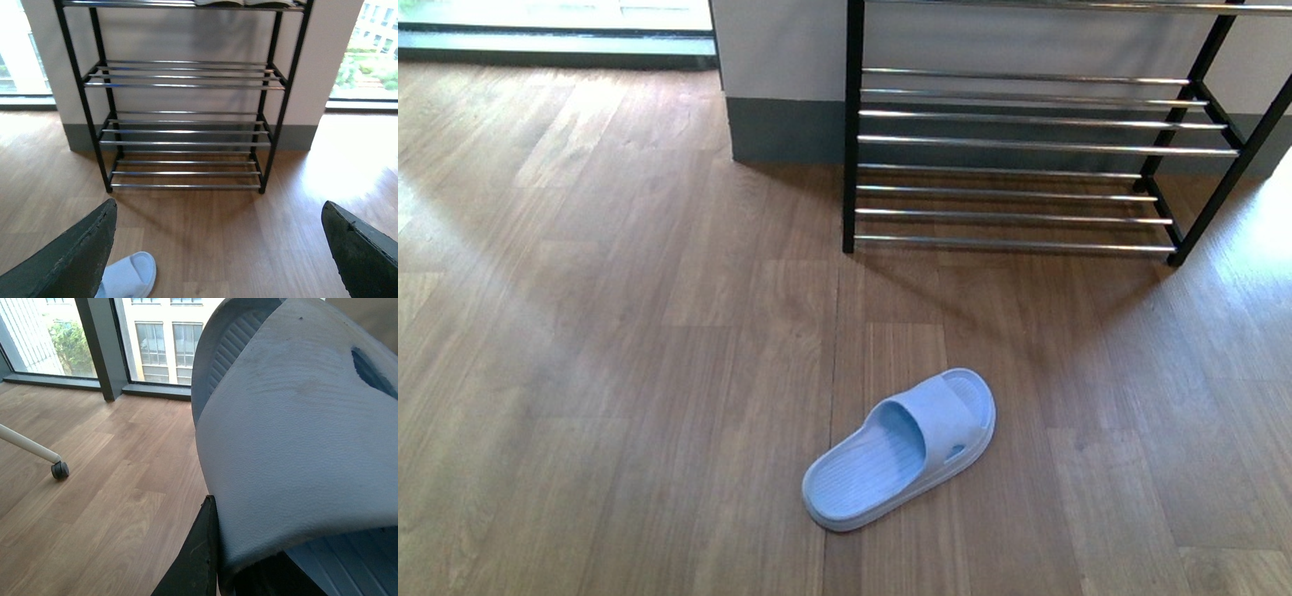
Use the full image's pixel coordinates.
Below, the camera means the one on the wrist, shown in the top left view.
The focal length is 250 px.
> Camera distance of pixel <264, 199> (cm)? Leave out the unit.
77.3
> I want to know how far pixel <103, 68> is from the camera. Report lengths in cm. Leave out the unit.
66.6
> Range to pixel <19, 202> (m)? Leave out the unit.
0.727
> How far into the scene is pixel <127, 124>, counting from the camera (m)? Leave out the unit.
0.912
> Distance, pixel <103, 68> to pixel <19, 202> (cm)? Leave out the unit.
46.9
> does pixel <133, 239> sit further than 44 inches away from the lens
nope
